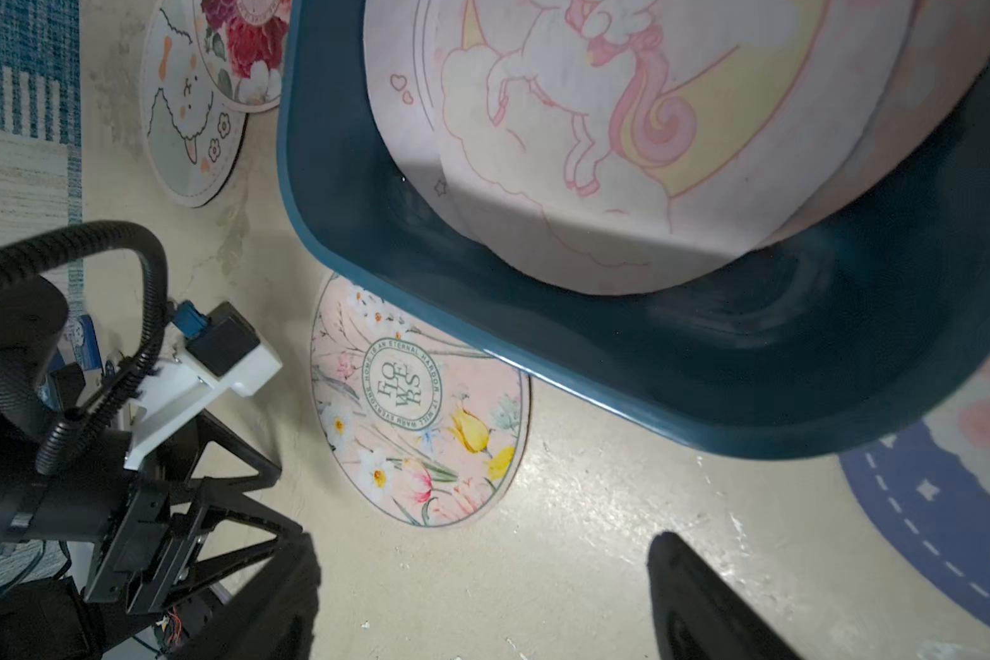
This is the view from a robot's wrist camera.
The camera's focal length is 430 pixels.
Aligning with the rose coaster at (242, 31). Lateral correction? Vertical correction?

The move is 186 millimeters to the left and 128 millimeters up.

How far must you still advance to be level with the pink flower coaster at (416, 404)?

Roughly 158 millimeters.

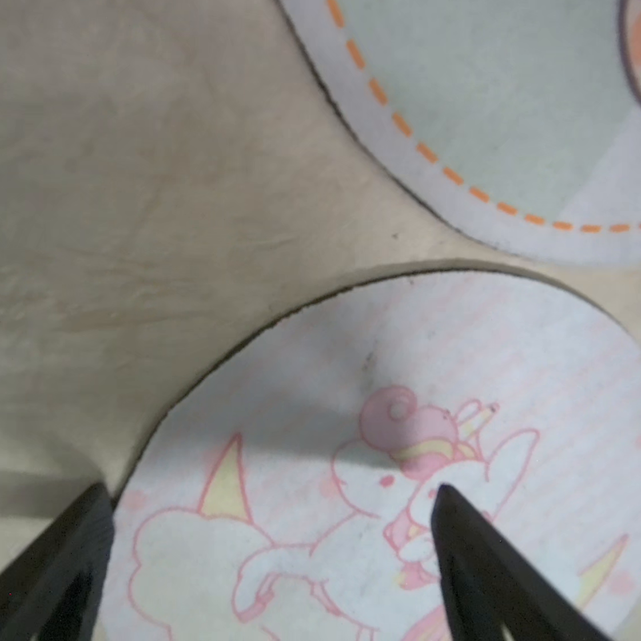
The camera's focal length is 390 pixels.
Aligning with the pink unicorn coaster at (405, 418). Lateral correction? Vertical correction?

The move is 26 millimeters to the right and 24 millimeters up.

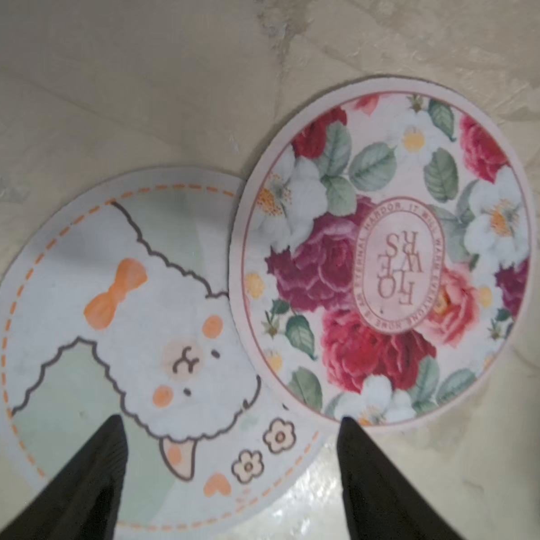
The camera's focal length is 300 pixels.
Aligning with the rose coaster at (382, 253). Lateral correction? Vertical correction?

The move is 71 millimeters to the right and 22 millimeters up.

